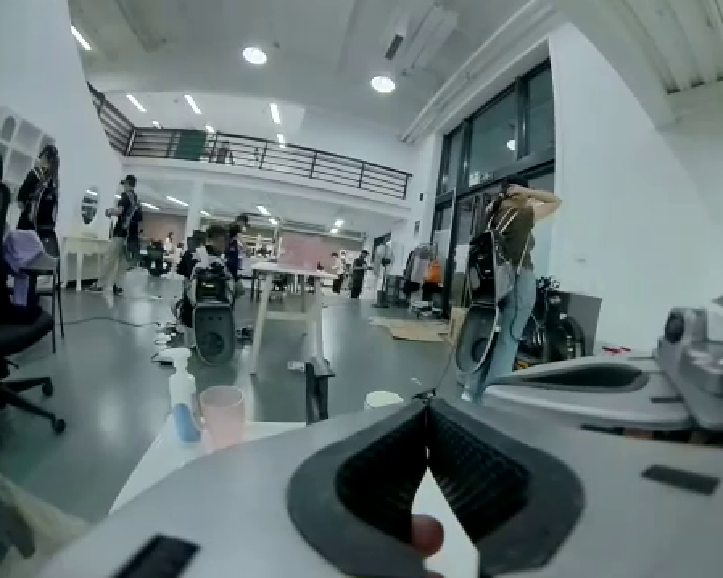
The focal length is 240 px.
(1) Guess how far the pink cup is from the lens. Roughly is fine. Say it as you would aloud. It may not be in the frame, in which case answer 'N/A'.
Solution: thirty-eight centimetres
